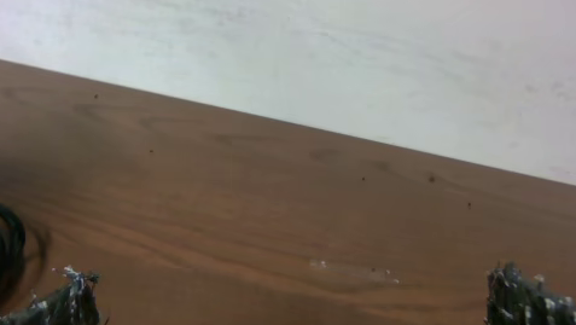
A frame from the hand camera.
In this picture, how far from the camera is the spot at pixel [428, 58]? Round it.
It's roughly 56 cm from the lens.
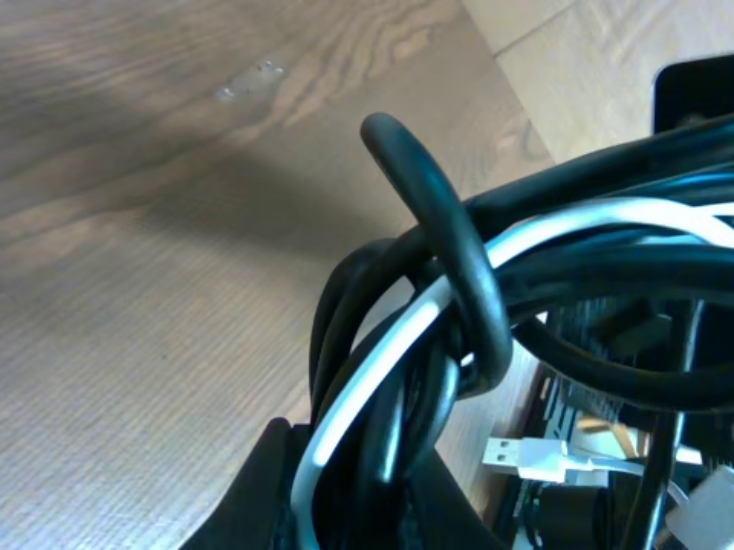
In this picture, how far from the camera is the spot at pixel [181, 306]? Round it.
It's roughly 30 cm from the lens.
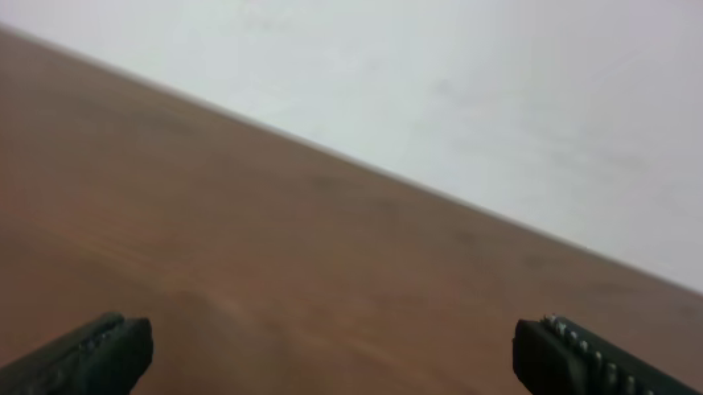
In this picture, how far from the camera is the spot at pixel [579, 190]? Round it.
It's roughly 63 cm from the lens.
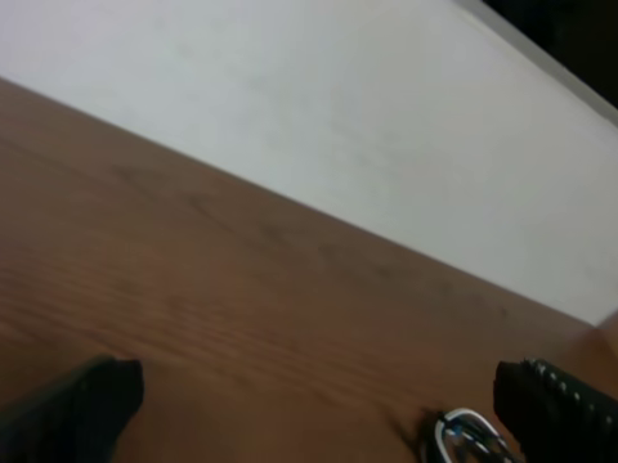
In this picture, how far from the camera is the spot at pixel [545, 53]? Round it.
It's roughly 59 cm from the lens.
